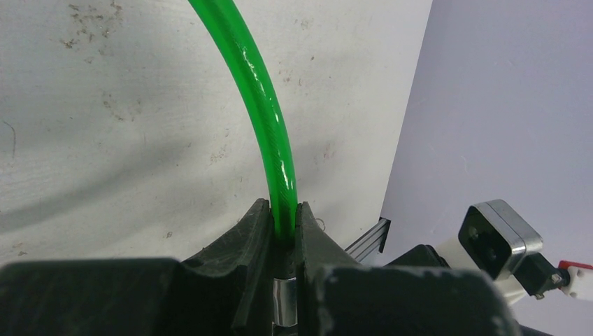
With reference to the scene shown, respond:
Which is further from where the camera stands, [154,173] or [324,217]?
[324,217]

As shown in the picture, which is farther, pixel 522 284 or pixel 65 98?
pixel 522 284

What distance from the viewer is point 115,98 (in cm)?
18.6

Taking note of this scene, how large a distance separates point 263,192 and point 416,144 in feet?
1.394

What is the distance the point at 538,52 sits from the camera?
0.479 metres

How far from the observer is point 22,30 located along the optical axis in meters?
0.144

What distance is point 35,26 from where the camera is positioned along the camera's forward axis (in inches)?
5.80

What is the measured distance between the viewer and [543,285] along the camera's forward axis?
0.589 feet

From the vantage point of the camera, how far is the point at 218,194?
280 millimetres

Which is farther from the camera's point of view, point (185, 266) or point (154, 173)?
point (154, 173)

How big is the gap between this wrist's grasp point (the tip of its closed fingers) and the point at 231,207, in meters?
0.161

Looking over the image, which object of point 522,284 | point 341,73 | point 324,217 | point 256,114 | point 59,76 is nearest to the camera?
point 256,114

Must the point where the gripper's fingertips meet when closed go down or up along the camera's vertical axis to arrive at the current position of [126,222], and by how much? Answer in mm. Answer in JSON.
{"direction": "down", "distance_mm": 20}

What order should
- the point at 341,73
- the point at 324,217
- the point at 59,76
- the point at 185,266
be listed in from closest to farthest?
the point at 185,266
the point at 59,76
the point at 341,73
the point at 324,217

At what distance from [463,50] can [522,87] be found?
0.383 feet

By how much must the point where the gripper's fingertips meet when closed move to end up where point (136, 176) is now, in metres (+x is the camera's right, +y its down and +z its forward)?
(-0.107, -0.014, 0.064)

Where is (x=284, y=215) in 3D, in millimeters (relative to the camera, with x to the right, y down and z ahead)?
(-4, 17, 116)

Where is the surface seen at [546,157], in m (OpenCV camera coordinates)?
(0.425, -0.025, 0.505)

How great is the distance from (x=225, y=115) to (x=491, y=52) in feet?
1.643

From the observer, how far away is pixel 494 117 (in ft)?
1.760

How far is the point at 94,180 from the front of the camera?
19.3 centimetres

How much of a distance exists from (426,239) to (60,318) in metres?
0.727

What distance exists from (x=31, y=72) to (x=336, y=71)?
0.282m

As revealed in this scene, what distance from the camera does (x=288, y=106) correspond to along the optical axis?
31.3 centimetres

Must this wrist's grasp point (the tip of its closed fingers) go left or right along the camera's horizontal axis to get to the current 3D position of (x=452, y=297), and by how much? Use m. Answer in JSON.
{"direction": "right", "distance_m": 0.021}

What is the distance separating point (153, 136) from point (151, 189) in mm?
41

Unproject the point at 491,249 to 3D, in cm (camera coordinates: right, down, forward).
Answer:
(13.0, 5.2, 19.9)
